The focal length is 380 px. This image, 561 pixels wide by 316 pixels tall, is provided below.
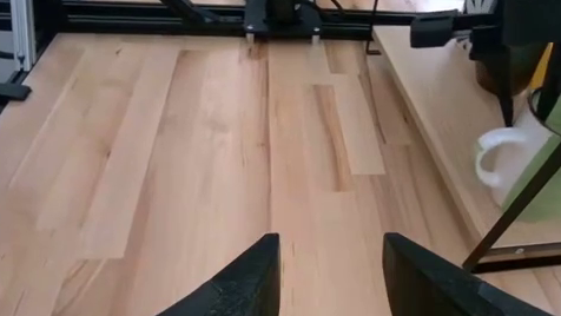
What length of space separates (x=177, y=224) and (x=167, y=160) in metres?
0.092

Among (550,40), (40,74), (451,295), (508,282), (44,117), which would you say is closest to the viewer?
(451,295)

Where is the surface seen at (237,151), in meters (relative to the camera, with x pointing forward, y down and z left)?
(0.463, -0.007, 0.051)

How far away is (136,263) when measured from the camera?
35.4 centimetres

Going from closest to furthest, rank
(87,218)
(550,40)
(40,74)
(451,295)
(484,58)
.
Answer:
(451,295) < (550,40) < (484,58) < (87,218) < (40,74)

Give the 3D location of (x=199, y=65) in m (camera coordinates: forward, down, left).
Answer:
(0.589, -0.138, 0.120)

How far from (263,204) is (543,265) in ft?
0.958

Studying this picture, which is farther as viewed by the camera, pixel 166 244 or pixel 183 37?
pixel 183 37

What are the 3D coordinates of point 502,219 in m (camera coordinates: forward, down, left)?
(0.299, 0.050, -0.182)

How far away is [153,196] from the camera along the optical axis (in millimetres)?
410

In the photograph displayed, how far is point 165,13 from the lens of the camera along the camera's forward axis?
2.169ft

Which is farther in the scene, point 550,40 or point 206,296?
point 550,40

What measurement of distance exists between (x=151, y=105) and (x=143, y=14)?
9.03 inches

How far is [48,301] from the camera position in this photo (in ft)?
1.069

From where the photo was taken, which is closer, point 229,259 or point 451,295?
point 451,295

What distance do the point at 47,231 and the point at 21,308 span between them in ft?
0.253

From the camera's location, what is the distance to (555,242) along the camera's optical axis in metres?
0.332

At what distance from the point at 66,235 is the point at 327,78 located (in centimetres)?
39.5

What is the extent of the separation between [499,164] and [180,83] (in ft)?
1.372

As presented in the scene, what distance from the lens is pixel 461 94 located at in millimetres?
490

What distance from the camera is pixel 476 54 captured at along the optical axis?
0.301m

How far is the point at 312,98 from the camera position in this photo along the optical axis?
1.785ft

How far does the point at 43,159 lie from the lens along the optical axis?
44.1cm
